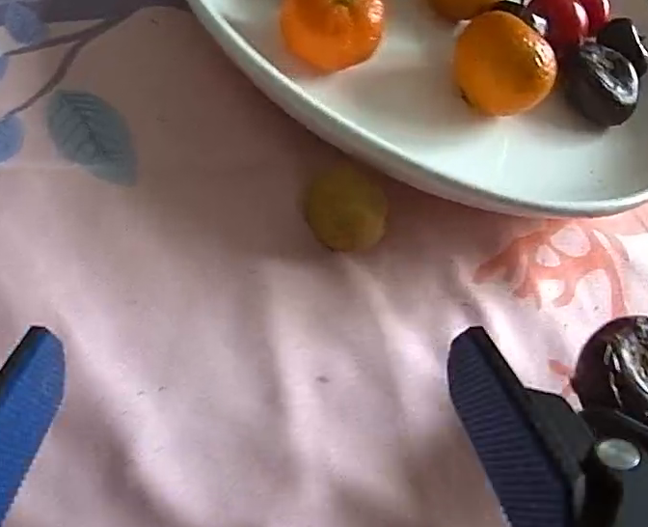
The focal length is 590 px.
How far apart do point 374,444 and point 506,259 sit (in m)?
0.082

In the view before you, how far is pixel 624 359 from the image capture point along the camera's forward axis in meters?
0.151

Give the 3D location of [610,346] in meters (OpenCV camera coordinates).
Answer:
(0.081, 0.026, 0.153)

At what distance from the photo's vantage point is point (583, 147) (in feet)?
0.765

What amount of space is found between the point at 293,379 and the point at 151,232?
0.060 metres

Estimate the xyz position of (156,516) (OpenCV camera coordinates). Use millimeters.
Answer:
(-40, 65, 136)

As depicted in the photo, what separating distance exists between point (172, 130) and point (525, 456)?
15.1 cm

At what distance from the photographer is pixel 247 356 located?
16.3 centimetres

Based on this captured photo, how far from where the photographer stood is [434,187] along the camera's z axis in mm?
169

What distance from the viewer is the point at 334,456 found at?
157 mm

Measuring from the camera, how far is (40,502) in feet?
0.421

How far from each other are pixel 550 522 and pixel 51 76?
0.198m

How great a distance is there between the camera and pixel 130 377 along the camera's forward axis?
0.150 metres

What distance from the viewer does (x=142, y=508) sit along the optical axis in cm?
13.6

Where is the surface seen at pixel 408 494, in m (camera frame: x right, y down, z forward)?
(0.025, 0.065, 0.156)

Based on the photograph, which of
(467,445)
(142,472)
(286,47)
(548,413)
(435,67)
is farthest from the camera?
(435,67)

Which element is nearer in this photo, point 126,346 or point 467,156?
point 126,346

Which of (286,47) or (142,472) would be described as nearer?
(142,472)

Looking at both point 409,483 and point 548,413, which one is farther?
point 409,483

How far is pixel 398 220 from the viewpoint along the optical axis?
0.198 meters

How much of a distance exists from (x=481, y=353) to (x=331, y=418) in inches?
2.50

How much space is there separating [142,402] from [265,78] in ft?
0.321

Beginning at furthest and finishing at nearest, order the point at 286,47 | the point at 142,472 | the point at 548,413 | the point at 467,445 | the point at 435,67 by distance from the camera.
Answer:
the point at 435,67 > the point at 286,47 > the point at 467,445 > the point at 142,472 > the point at 548,413
